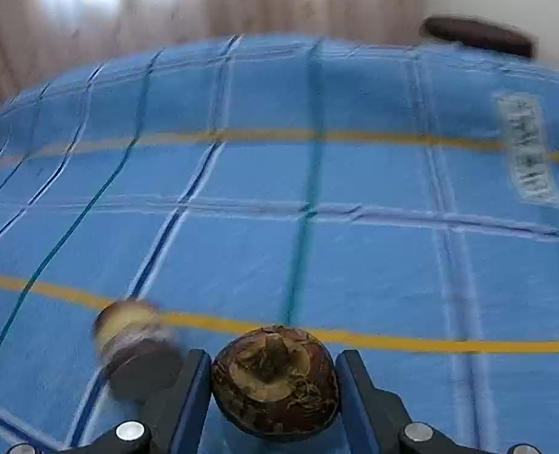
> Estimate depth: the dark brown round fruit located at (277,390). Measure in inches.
~3.9 in
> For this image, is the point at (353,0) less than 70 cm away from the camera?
no
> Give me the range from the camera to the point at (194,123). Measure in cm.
~29.2 cm
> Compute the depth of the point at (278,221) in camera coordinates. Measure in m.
~0.206 m
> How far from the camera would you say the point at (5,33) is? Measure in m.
~0.702 m
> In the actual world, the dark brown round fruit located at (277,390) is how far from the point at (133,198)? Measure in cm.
~18.6 cm
